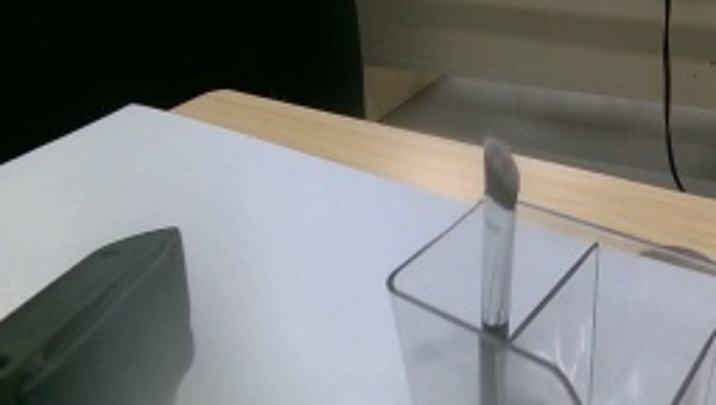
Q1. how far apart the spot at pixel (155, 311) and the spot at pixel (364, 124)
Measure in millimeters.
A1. 502 mm

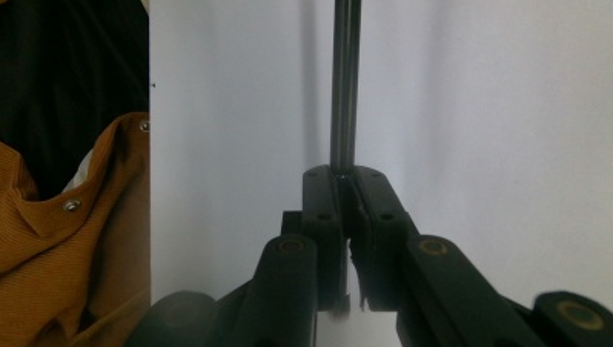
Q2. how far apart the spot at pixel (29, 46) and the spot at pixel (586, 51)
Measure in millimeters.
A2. 314 mm

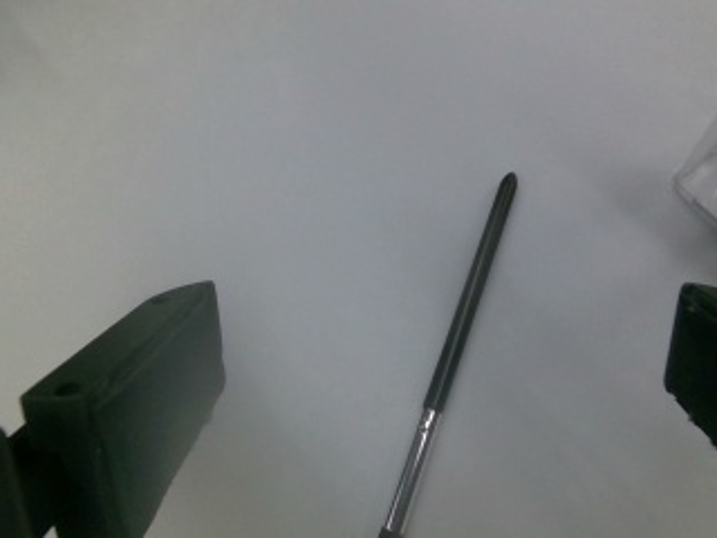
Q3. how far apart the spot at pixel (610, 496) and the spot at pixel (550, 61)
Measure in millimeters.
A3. 185 mm

